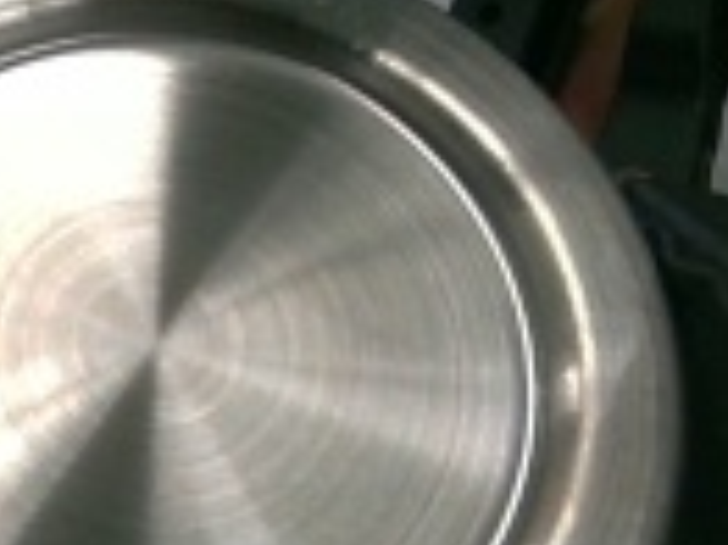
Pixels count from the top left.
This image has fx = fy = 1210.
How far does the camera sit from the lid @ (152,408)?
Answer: 8.3 centimetres.
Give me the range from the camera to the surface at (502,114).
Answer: 9.6 centimetres.
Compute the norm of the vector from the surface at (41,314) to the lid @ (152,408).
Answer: 1.1 centimetres.
